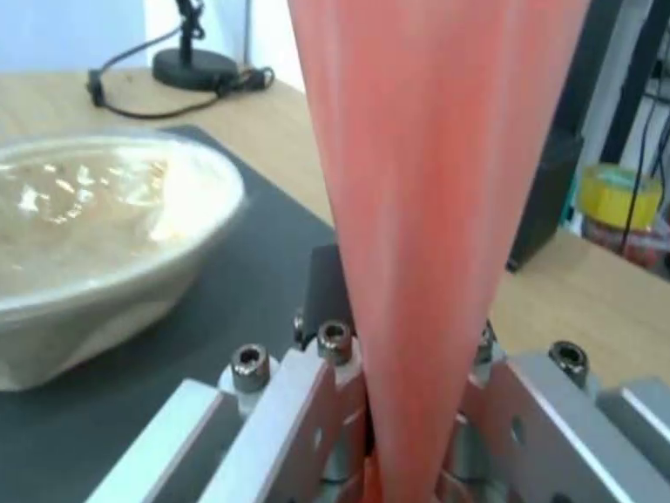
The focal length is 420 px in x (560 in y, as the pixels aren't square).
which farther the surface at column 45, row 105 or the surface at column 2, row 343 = The surface at column 45, row 105
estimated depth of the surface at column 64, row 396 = 24.5 cm
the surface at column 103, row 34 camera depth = 105.3 cm
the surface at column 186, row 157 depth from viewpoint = 32.6 cm
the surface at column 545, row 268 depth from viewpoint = 45.2 cm
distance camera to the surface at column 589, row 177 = 70.8 cm
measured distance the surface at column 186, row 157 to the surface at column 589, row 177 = 66.9 cm
